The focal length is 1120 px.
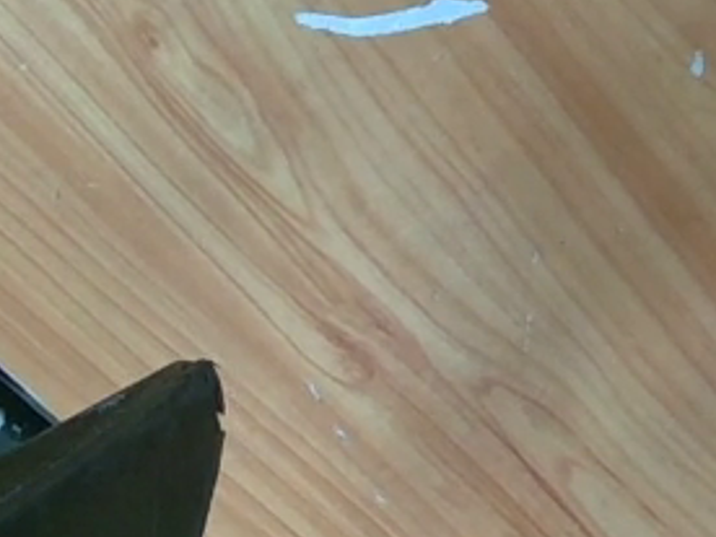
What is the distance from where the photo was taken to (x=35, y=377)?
0.242 meters

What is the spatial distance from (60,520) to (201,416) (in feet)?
0.134

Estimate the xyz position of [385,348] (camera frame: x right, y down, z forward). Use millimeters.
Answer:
(6, 16, 224)

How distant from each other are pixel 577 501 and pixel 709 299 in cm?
5.3

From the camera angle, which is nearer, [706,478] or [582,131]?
[582,131]

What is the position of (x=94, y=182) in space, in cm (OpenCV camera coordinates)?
(-4.9, -1.6, 22.2)

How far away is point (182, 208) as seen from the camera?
0.725 feet

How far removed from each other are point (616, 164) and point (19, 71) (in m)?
0.111

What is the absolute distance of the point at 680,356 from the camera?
213 mm

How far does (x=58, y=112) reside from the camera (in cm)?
21.8

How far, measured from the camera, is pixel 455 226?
0.695ft

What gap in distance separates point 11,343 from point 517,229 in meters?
0.106

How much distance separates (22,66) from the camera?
216 mm

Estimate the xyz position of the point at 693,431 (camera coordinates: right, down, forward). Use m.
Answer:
(0.068, 0.033, 0.219)

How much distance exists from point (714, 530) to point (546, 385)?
0.161 feet

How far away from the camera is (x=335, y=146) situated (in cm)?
21.0

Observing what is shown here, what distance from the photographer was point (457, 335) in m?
0.221

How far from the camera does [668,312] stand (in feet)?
0.690

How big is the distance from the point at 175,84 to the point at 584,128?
7.6 cm
